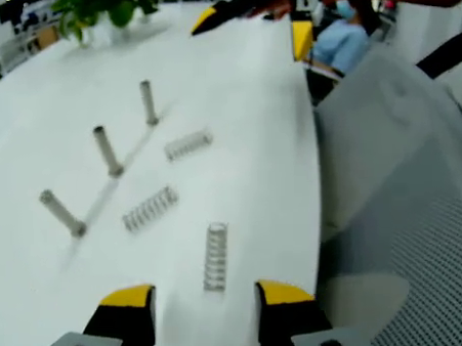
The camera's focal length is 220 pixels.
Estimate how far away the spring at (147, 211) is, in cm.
19.8
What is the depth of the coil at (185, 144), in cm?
24.8
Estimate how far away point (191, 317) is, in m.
0.135
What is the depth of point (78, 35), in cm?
47.9
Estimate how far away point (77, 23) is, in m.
0.439
